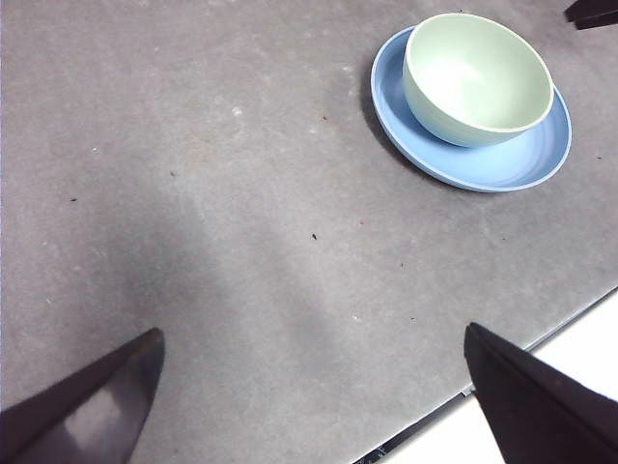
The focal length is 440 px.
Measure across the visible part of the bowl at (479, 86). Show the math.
Actual size ≈ 13.6 cm
Edge pixels: (403, 80), (551, 80)
Apparent size = 551 - 403 = 148 px
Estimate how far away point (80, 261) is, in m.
0.308
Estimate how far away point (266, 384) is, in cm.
29.6
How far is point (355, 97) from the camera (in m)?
0.424
